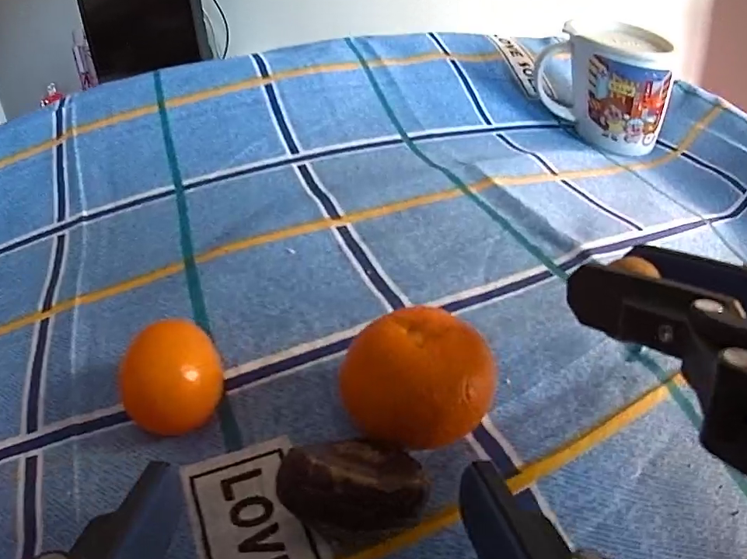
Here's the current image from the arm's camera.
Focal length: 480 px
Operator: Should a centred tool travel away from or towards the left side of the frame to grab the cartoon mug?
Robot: Away from
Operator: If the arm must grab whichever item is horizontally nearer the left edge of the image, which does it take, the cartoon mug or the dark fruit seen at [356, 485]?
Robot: The dark fruit
